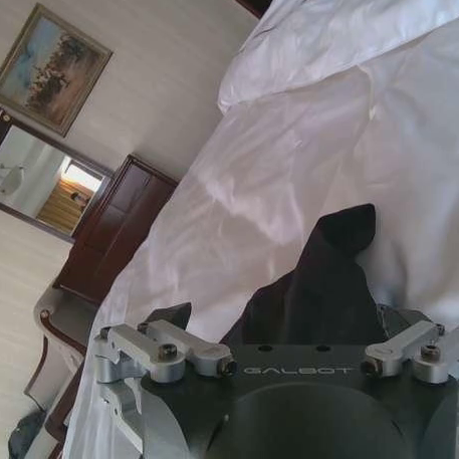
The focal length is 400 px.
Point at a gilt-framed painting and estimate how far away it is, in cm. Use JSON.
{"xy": [50, 71], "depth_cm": 310.0}
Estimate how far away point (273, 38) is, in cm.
90.3
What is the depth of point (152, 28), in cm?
323.5
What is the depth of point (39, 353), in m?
3.503
